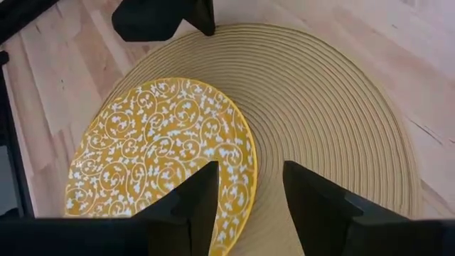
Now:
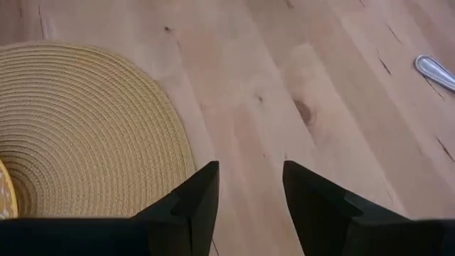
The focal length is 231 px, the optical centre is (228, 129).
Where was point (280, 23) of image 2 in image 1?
out of view
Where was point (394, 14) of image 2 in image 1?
out of view
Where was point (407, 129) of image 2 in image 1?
out of view
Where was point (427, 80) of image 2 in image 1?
out of view
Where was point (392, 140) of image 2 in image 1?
out of view
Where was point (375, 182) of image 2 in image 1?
out of view
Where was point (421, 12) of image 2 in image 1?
out of view
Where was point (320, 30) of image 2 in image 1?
out of view
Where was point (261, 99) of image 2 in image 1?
out of view
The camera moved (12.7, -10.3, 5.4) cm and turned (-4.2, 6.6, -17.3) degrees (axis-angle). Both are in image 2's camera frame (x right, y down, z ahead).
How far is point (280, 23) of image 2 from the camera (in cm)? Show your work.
Match in image 1: out of view, so can't triangulate
Estimated depth ≈ 25.1 cm
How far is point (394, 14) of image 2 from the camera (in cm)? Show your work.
Match in image 1: out of view, so can't triangulate
Estimated depth ≈ 24.6 cm
